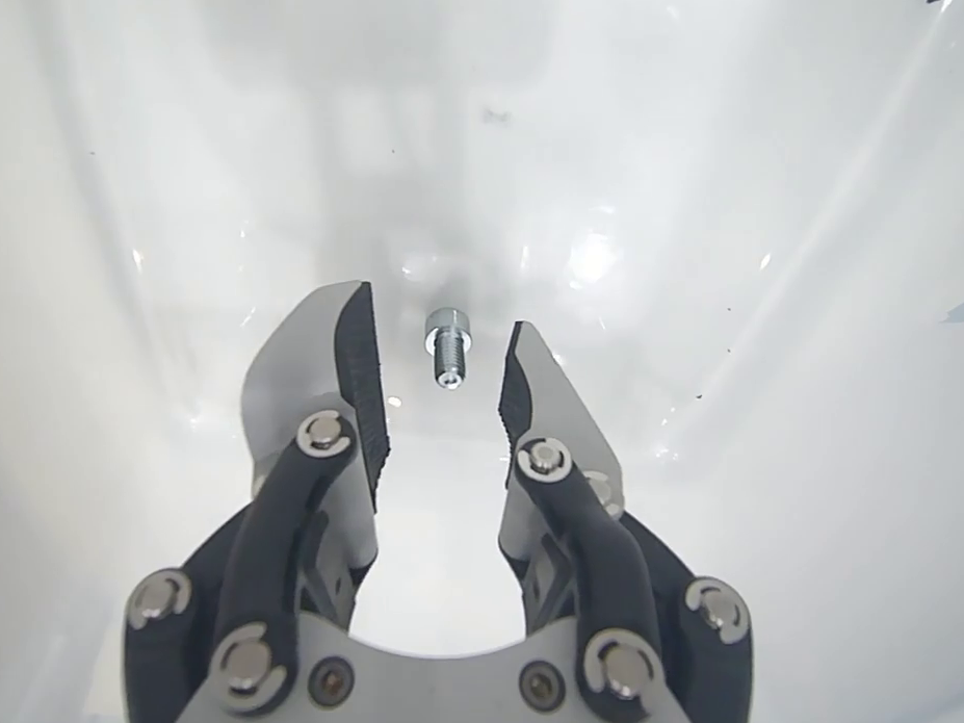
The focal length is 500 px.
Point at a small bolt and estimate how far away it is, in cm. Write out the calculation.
Position in the image: (447, 347)
Edges: (448, 307), (448, 389)
Size in the image = 389 - 307 = 82 px
Real size ≈ 2.2 cm
Distance = focal length · real size / size in the image = 500 · 2.2 / 82 = 13.4 cm
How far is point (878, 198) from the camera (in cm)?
11.2
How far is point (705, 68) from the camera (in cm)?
9.7
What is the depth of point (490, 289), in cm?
13.0
